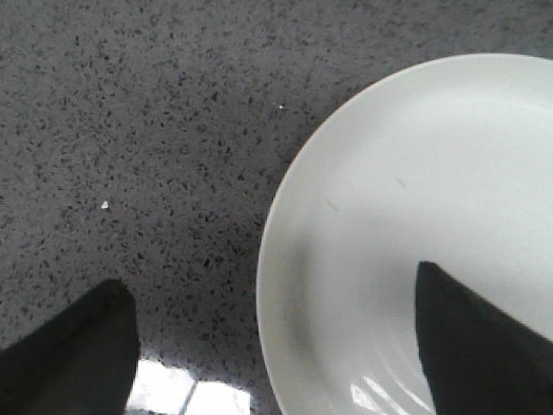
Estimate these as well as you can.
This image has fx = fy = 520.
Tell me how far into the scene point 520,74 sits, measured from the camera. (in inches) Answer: Point 520,74 sits about 8.2 in away.
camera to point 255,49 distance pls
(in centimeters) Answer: It's 22.5 cm away.
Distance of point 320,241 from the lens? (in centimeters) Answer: Its depth is about 20.9 cm.
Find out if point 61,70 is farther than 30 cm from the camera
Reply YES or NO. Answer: NO
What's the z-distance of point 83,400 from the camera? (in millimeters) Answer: 87 mm or so.
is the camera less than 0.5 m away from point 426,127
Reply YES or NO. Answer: YES
